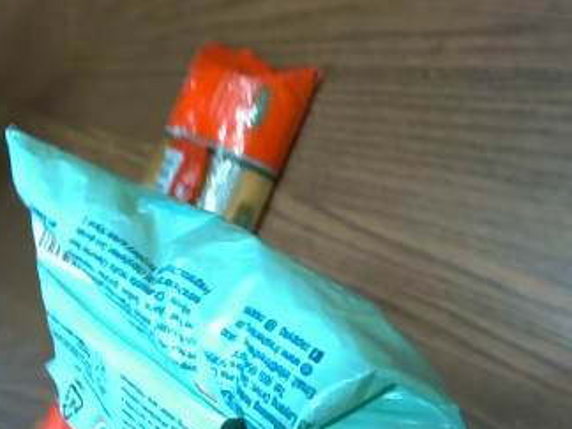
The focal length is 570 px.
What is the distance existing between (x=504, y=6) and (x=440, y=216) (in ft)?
0.383

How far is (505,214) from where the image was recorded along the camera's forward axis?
278 mm

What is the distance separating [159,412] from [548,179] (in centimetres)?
23.0

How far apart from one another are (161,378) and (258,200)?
229mm

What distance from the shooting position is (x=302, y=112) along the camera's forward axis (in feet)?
1.116

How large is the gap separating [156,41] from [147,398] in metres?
0.360

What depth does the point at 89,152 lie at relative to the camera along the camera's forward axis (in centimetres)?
42.8

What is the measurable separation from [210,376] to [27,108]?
44.6cm

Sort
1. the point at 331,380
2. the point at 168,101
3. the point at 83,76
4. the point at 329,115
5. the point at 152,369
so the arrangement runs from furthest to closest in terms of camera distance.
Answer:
the point at 83,76 > the point at 168,101 > the point at 329,115 > the point at 152,369 > the point at 331,380

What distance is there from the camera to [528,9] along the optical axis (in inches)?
11.76

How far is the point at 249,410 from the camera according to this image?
0.281 ft

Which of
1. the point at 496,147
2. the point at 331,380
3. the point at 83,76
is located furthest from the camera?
the point at 83,76

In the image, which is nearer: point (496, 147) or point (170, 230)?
point (170, 230)

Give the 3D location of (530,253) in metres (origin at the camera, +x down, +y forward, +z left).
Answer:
(0.018, 0.268, -0.115)

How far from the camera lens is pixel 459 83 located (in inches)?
12.05

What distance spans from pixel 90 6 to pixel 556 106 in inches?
14.31

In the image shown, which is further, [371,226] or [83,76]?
[83,76]

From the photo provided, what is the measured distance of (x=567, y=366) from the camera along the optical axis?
0.249m

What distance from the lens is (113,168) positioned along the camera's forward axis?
0.412 m

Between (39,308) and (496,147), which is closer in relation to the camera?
(496,147)

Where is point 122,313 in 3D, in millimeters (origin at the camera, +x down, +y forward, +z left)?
(19, 108, 31)

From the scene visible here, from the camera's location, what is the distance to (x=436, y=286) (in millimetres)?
285

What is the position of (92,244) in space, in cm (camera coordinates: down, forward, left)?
(0.6, 11.1, 3.8)
